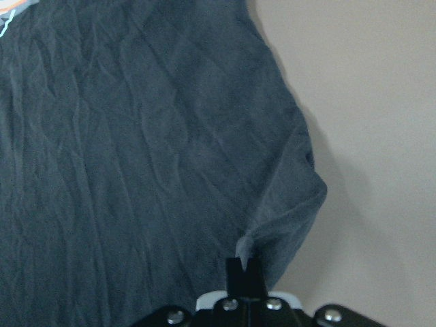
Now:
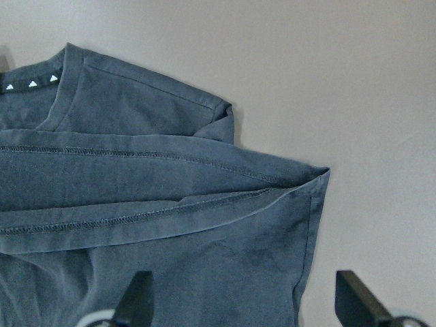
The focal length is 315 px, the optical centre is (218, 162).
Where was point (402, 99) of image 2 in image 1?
out of view
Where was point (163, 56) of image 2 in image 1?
out of view
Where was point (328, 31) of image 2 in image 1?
out of view
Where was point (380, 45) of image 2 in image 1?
out of view
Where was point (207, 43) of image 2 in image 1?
out of view
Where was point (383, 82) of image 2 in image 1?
out of view
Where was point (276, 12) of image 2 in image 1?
out of view
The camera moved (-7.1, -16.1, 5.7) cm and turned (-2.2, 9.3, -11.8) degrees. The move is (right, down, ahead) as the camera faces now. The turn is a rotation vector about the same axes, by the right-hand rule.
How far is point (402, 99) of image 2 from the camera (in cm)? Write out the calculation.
In image 1: out of view, so can't triangulate
Depth ≈ 26.8 cm
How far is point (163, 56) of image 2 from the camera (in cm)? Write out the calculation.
In image 1: out of view, so can't triangulate
Depth ≈ 30.0 cm
